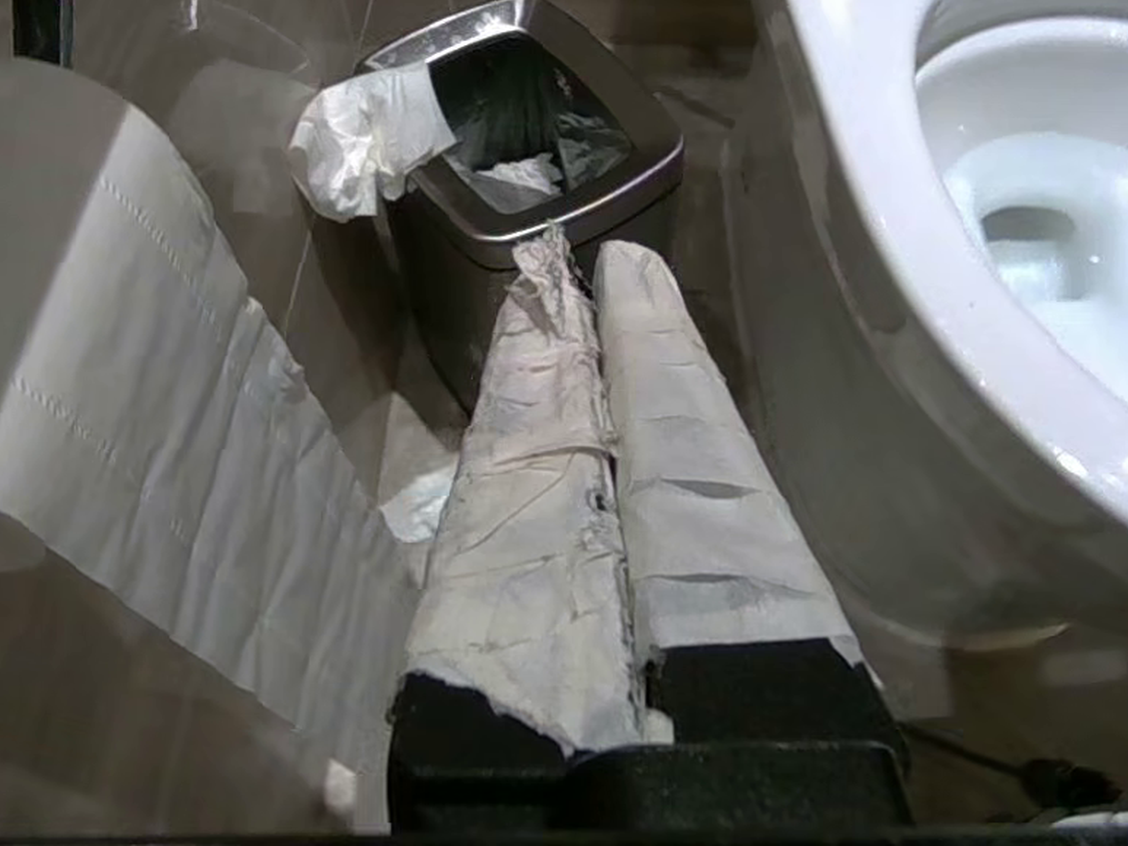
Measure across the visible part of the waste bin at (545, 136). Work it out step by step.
Actual size ~ 21.3 cm
Opposite edges: (395, 251), (629, 72)
Size in pixels = sqrt((629 - 395)**2 + (251 - 72)**2) = 295 px
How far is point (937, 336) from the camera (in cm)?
40.2
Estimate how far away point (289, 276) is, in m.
0.61
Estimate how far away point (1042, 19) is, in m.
0.58
